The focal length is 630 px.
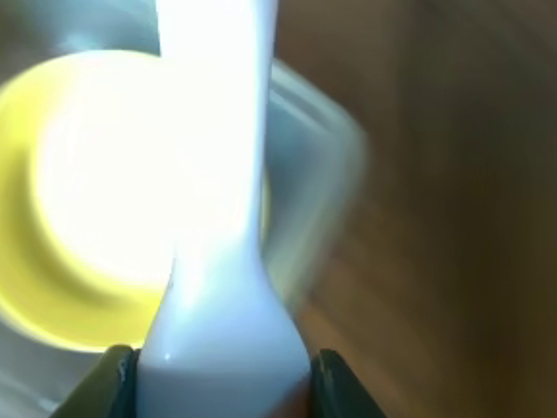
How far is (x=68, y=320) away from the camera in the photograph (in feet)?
0.860

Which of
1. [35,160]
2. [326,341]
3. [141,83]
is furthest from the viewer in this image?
[326,341]

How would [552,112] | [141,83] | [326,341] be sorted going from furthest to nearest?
[552,112] → [326,341] → [141,83]

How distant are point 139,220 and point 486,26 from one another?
231 mm

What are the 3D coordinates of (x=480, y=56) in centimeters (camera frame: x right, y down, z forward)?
(11.5, -8.8, 36.9)

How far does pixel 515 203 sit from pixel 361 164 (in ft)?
0.307

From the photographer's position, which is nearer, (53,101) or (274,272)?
(53,101)

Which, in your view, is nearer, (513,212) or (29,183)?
(29,183)

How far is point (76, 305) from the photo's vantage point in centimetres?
27.4

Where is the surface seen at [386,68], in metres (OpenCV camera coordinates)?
(0.059, -0.079, 0.352)

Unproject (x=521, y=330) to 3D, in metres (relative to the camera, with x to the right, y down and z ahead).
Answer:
(0.131, 0.066, 0.361)

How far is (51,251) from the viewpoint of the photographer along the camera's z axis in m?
0.284

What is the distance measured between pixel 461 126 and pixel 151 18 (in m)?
0.182

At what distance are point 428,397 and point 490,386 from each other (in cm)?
3.6

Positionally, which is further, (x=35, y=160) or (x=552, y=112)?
(x=552, y=112)

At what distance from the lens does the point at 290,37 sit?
339 millimetres

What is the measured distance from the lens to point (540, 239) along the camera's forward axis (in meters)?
0.369

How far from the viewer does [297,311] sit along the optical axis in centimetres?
32.8

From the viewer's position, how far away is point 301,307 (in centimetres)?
32.9

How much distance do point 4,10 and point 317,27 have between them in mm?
165

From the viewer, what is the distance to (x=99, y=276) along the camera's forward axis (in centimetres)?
29.1

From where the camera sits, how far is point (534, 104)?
1.232 feet

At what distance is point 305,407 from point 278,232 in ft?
0.780
